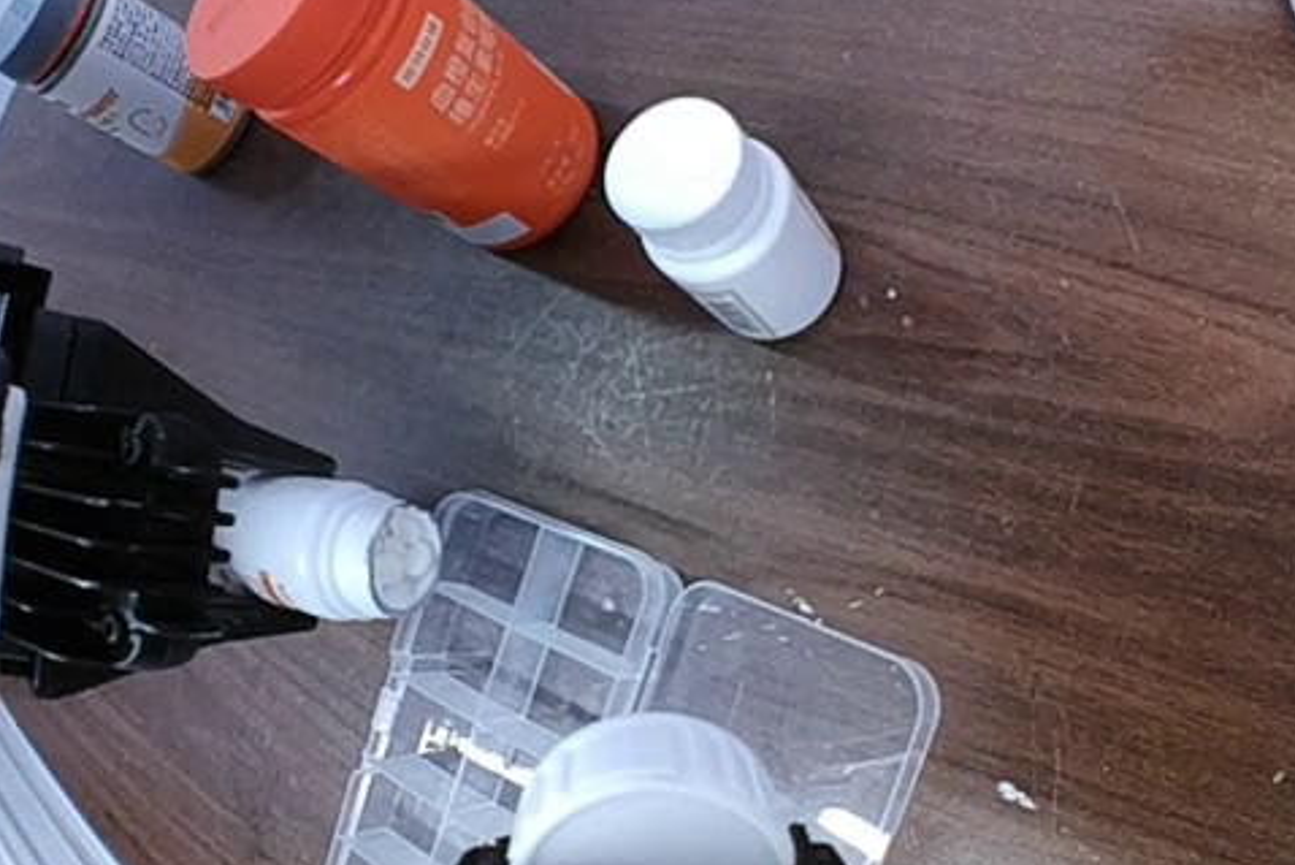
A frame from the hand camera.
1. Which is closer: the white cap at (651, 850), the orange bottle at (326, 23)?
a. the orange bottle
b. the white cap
b
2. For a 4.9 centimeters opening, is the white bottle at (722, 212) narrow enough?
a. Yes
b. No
a
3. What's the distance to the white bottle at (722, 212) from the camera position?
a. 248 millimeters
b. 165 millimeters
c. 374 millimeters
b
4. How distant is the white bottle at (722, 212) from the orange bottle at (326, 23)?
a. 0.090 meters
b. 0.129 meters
a
